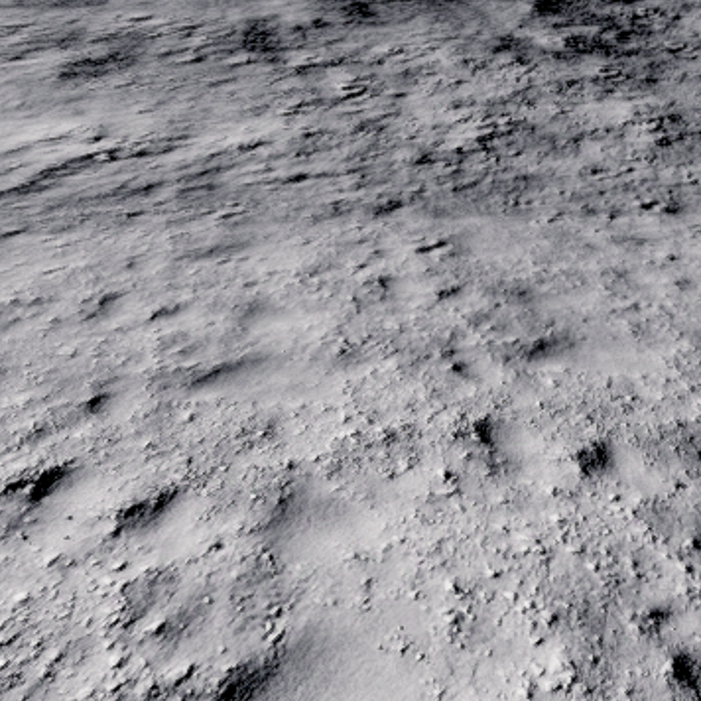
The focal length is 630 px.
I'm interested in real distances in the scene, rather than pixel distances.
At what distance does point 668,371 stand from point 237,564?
19.1 ft

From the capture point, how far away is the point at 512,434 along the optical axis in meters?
6.30

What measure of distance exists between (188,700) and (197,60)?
26899mm

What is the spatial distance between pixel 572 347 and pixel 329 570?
16.4 feet

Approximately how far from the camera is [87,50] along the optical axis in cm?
2717

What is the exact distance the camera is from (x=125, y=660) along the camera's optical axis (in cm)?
392

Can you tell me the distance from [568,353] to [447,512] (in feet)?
12.3

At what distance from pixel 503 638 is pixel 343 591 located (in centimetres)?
113

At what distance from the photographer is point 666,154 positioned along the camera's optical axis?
60.9 ft

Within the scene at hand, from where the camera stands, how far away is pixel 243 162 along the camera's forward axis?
1623cm

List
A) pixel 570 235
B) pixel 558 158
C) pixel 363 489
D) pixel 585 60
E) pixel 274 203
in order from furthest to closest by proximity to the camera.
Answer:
pixel 585 60 → pixel 558 158 → pixel 274 203 → pixel 570 235 → pixel 363 489

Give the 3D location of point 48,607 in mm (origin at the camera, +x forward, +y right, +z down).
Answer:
(4297, -2095, 1792)

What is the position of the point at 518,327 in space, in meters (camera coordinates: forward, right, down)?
(8.68, 2.32, -0.29)

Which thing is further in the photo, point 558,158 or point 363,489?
point 558,158

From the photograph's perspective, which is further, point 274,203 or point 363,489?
point 274,203

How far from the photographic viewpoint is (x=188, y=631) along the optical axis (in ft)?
13.5

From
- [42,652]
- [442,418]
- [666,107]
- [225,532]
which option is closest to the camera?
[42,652]

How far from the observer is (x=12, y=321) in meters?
8.46

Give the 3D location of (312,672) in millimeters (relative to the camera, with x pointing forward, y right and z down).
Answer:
(3840, -239, 2020)

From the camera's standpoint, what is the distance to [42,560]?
4.70 metres

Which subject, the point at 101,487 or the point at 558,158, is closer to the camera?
the point at 101,487

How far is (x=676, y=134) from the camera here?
20.3 metres

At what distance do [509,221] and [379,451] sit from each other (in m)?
8.57
